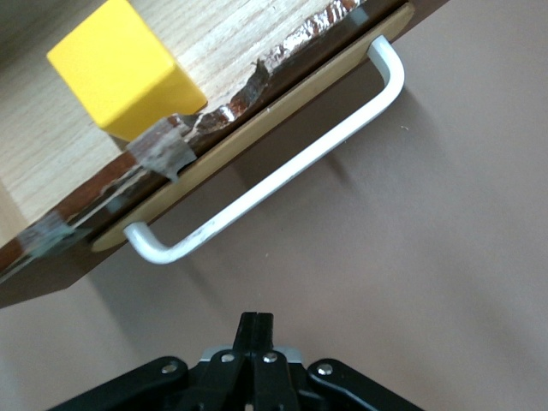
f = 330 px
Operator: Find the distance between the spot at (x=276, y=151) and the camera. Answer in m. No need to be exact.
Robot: 0.32 meters
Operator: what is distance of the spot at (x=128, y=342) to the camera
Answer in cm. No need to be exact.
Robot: 33 centimeters
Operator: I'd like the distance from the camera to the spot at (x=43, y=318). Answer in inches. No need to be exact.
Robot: 14 inches
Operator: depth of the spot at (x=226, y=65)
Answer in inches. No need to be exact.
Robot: 8 inches
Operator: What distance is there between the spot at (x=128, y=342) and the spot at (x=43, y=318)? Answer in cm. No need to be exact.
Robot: 10 centimeters
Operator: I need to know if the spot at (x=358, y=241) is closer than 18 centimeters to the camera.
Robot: no
